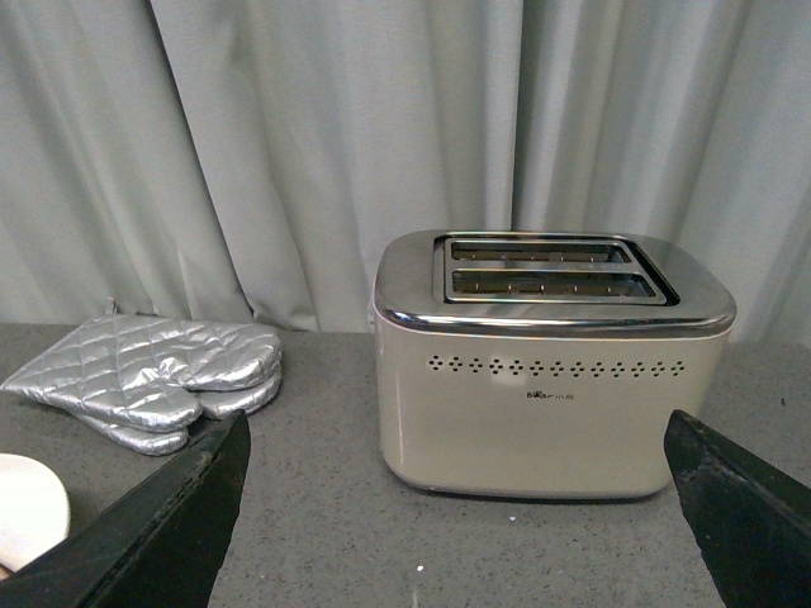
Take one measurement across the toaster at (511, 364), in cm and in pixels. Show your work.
Real size ≈ 23.2 cm
Edge pixels: (376, 362), (715, 368)
Apparent size = √((715 - 376)² + (368 - 362)²) = 339 px
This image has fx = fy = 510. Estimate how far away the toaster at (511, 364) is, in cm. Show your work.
Depth = focal length · real size / apparent size = 510 · 23.2 / 339 = 34.9 cm
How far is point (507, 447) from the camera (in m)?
0.377
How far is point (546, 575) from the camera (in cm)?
36.3
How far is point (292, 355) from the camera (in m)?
0.595
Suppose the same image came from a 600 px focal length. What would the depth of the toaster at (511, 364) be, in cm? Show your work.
Depth = focal length · real size / apparent size = 600 · 23.2 / 339 = 41.1 cm
